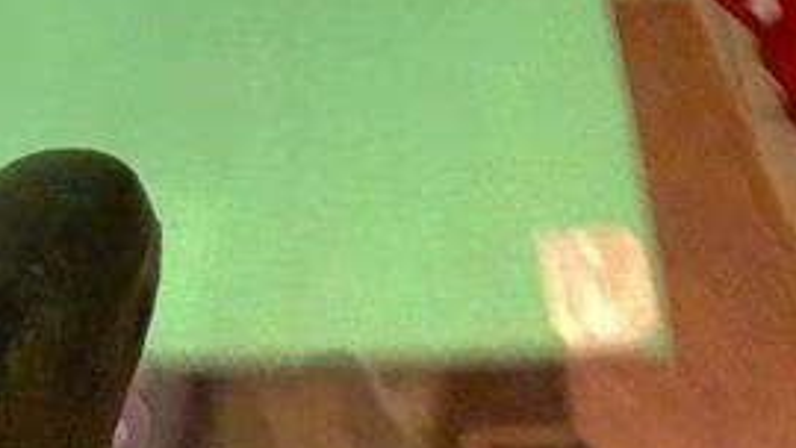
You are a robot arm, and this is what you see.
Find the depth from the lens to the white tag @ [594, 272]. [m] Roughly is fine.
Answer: 0.27
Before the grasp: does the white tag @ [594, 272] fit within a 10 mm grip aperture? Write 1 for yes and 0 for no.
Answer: 0
